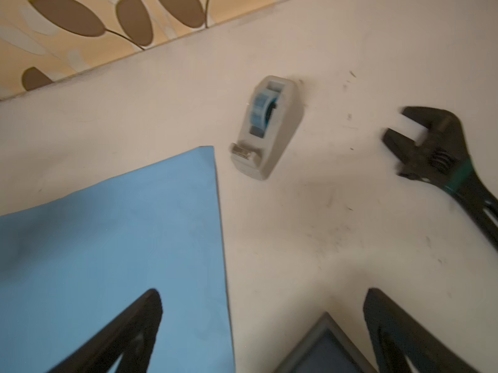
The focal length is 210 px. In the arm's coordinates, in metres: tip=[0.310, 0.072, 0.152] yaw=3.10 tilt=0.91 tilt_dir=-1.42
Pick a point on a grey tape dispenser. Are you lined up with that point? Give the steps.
Grey tape dispenser: pixel (265, 129)
Spot straight below the gripper: (294, 288)
Offset right in the image: about -0.019 m
Offset up in the image: about 0.163 m
Image right, in the arm's axes = (cos(yaw), sin(yaw)) = (cos(3.10), sin(3.10)) = (-0.999, 0.042)
Image up, in the arm's axes = (-sin(yaw), cos(yaw)) = (-0.042, -0.999)
Move = offset right * image right + offset up * image up = -0.019 * (-0.999, 0.042) + 0.163 * (-0.042, -0.999) = (0.012, -0.164) m
Goal = tip + move = (0.310, 0.072) + (0.012, -0.164) = (0.322, -0.092) m
Distance to move = sqrt(0.012^2 + (-0.164)^2) = 0.164 m
Lined up (within 0.02 m)? 0.164 >= 0.02, so no
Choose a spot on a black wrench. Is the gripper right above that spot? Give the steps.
Black wrench: pixel (475, 193)
Spot straight below the gripper: (294, 288)
Offset right in the image: about 0.178 m
Offset up in the image: about 0.075 m
Image right, in the arm's axes = (cos(yaw), sin(yaw)) = (cos(3.10), sin(3.10)) = (-0.999, 0.042)
Image up, in the arm's axes = (-sin(yaw), cos(yaw)) = (-0.042, -0.999)
Move = offset right * image right + offset up * image up = 0.178 * (-0.999, 0.042) + 0.075 * (-0.042, -0.999) = (-0.181, -0.067) m
Goal = tip + move = (0.310, 0.072) + (-0.181, -0.067) = (0.129, 0.005) m
Distance to move = sqrt((-0.181)^2 + (-0.067)^2) = 0.193 m
Lined up (within 0.02 m)? 0.193 >= 0.02, so no
